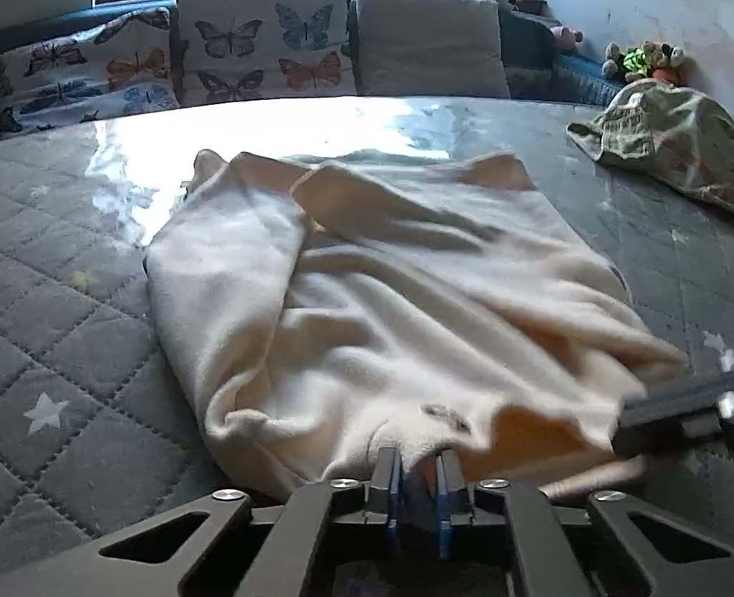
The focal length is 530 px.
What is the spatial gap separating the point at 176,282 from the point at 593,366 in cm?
21.0

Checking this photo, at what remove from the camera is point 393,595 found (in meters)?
0.158

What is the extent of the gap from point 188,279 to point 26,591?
21.5 cm

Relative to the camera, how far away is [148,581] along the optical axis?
6.2 cm

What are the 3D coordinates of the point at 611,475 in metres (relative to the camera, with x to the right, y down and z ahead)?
(0.089, 0.065, 0.172)

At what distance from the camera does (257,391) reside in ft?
0.686

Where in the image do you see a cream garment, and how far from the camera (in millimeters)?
[395,300], 275 millimeters

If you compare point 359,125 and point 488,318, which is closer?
point 488,318

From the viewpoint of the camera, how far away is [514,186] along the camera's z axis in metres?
0.433

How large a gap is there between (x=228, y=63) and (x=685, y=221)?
1.572 metres

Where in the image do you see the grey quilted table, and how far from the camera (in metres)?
(18, 374), 0.227 metres

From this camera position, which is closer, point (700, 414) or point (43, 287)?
point (700, 414)

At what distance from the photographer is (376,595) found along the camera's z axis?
15.7cm

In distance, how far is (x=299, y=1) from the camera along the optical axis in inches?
63.80

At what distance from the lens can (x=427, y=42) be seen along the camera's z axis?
1.829 metres

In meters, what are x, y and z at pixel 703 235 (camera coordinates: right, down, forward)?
(0.317, -0.065, 0.430)

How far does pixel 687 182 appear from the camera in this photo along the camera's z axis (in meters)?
0.505

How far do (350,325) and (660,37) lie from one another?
2199 mm

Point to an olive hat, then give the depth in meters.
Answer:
(683, 152), 0.513 meters

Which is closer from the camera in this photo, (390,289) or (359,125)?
(390,289)
